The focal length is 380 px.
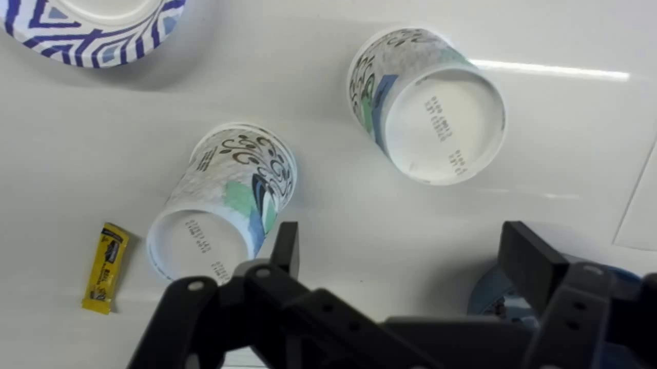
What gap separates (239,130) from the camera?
0.301 meters

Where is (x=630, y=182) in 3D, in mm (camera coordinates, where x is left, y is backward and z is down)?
(-263, -332, -4)

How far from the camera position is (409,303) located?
1.298ft

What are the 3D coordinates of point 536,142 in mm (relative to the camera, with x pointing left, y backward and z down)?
(-172, -317, -38)

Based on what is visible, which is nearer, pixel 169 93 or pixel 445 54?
pixel 445 54

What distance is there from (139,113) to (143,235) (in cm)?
12.1

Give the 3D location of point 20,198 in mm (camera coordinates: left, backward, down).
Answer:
(283, -344, 10)

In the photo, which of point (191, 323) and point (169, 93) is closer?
point (191, 323)

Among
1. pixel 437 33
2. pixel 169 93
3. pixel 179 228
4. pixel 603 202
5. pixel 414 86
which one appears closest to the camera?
pixel 414 86

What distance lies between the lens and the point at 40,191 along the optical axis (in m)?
0.341

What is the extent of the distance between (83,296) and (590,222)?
1.667 feet

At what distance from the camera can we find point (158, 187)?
33.9cm

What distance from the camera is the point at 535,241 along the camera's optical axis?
135 mm

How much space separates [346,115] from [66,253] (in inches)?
12.07

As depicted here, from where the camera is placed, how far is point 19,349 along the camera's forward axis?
42.9 centimetres

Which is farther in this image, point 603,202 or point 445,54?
point 603,202

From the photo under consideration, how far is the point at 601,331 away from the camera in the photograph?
8.4 centimetres

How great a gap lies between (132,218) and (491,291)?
33.7cm

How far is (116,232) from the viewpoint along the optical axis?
13.97 inches

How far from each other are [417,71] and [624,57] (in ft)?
0.696

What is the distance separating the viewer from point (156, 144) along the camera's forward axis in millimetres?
321

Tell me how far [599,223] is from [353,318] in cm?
35.8

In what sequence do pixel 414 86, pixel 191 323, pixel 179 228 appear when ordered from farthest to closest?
1. pixel 179 228
2. pixel 414 86
3. pixel 191 323
